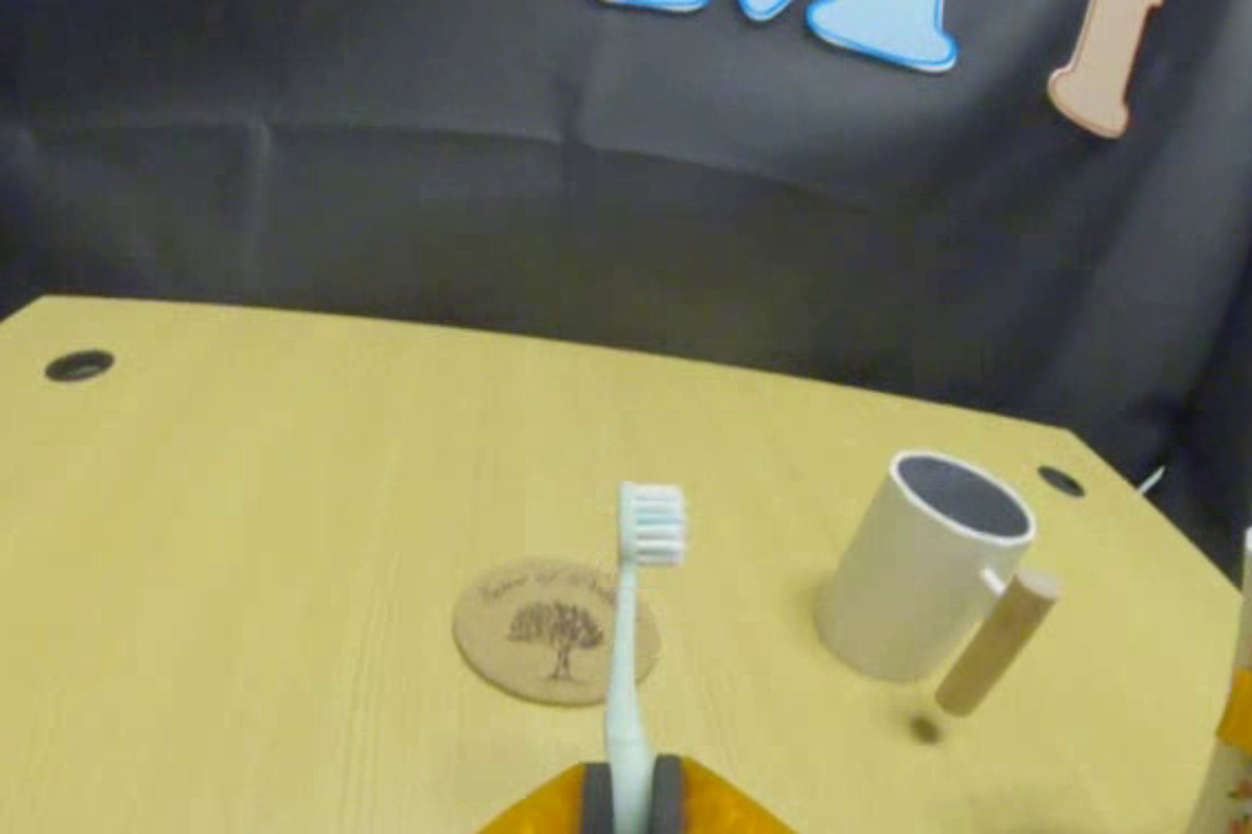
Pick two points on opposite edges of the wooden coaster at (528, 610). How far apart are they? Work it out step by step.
Actual span ≈ 7.5 cm
Edge pixels: (453, 627), (607, 634)
Span in pixels = √((607 − 453)² + (634 − 627)²) = 154 px
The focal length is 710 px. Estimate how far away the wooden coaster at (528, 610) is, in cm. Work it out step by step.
Depth = focal length × actual span / span in pixels = 710 × 7.5 / 154 = 34.6 cm
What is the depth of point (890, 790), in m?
0.286
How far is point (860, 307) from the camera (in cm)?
79.3
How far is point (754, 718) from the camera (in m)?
0.313
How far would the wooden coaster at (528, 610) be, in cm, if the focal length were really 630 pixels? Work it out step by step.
Depth = focal length × actual span / span in pixels = 630 × 7.5 / 154 = 30.7 cm
